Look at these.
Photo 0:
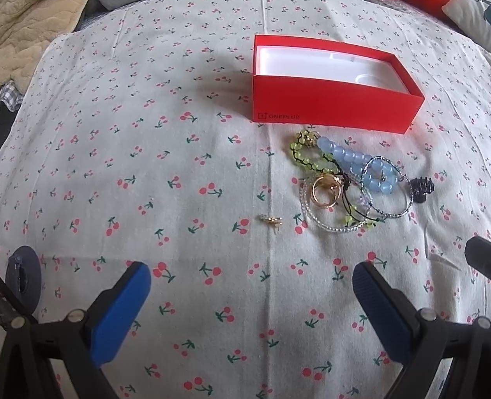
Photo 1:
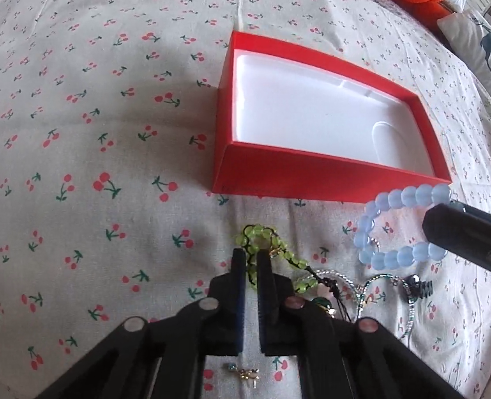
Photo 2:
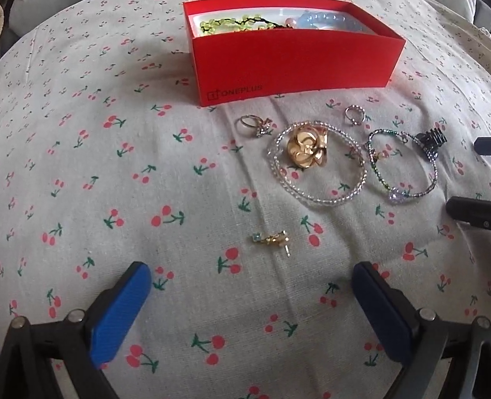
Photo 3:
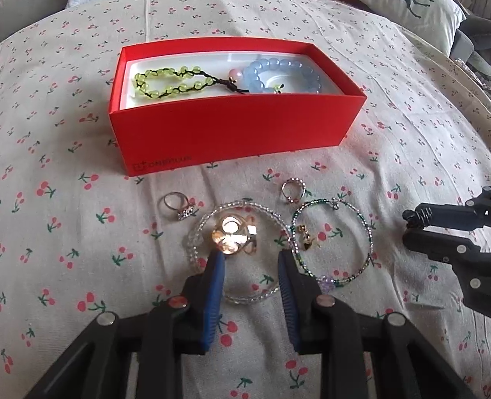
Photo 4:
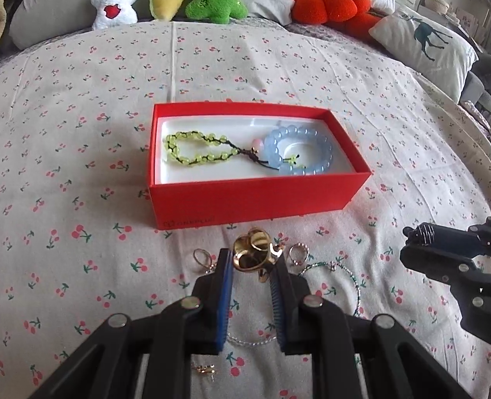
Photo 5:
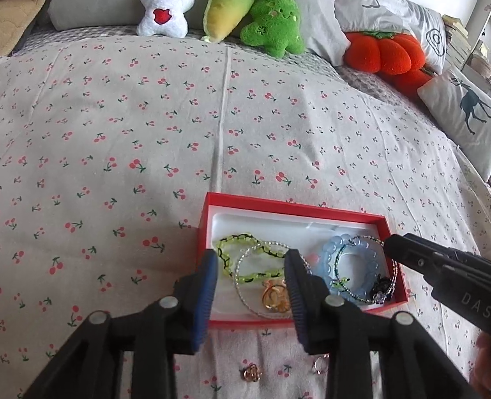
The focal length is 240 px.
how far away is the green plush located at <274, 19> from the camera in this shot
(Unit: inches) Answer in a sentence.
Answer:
That's 16.7 inches.
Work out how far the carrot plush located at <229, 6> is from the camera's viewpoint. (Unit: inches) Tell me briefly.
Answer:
Roughly 15.4 inches.
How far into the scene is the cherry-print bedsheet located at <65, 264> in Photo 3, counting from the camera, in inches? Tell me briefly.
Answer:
4.3 inches from the camera.
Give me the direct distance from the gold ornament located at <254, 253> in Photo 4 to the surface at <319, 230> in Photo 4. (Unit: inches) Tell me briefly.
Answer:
roughly 3.7 inches
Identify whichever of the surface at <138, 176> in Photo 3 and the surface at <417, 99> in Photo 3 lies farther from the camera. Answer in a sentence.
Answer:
The surface at <417, 99> in Photo 3 is further away.
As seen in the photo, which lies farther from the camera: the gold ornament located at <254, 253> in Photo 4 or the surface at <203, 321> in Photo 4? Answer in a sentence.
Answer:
The gold ornament located at <254, 253> in Photo 4 is further.
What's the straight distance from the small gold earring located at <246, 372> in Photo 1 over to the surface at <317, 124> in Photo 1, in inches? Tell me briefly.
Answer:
Roughly 6.2 inches in a straight line.
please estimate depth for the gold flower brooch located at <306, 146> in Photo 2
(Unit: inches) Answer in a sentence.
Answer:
I'd estimate 5.7 inches.
